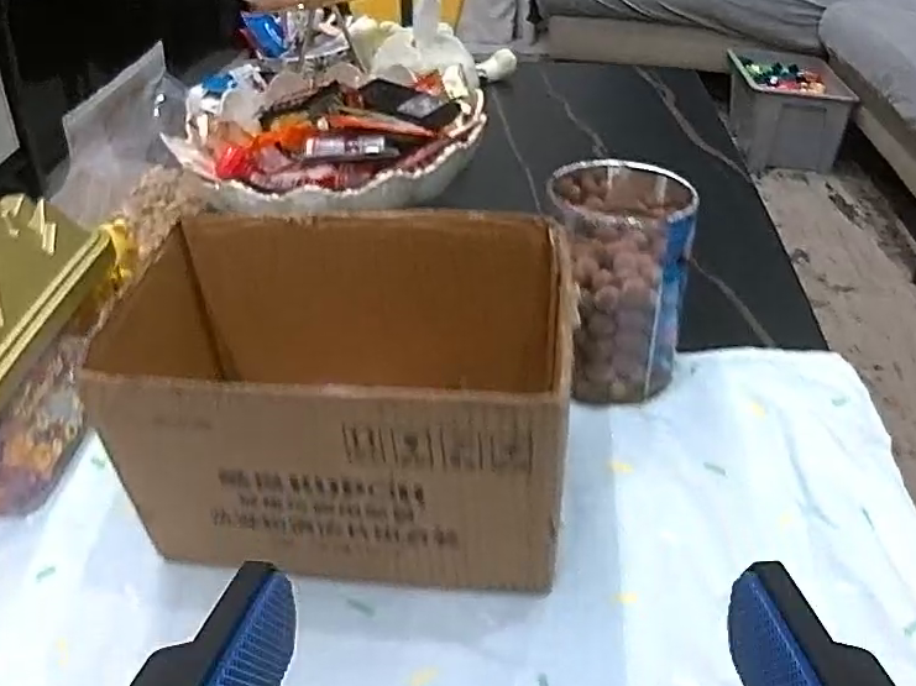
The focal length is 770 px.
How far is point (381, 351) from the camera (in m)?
0.476
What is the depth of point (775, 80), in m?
1.652
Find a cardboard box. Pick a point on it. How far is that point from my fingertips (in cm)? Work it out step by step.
Where the fingertips would meet: at (518, 574), depth ≈ 12.9 cm
Cardboard box: at (346, 397), depth ≈ 30.5 cm
Ahead = object depth − fingertip depth = 30.5 − 12.9 = 17.6 cm
Right of the fingertips ≈ -6.8 cm
Down from the fingertips ≈ -2.3 cm
Distance = √(ahead² + right² + down²) = √(17.6² + (-6.8)² + (-2.3)²) = 19.0 cm
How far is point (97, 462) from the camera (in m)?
0.465
